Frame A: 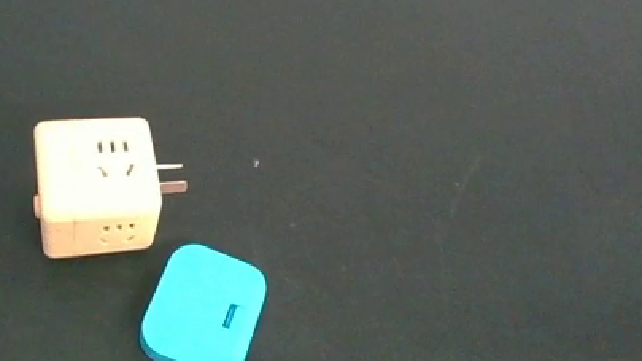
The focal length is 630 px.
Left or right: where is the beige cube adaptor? left
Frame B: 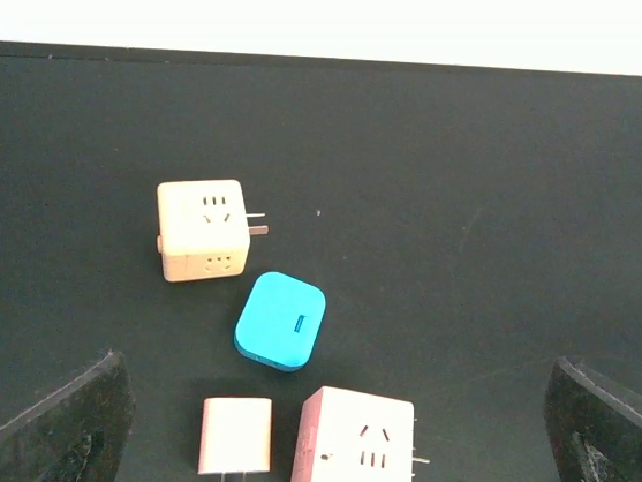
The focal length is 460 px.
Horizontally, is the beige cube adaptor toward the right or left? left
